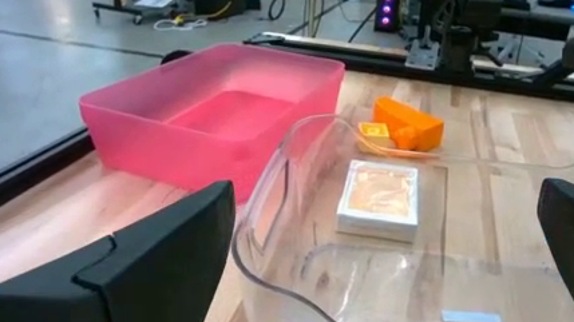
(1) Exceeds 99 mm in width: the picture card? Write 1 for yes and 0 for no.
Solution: 0
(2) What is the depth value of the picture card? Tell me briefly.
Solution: About 372 mm.
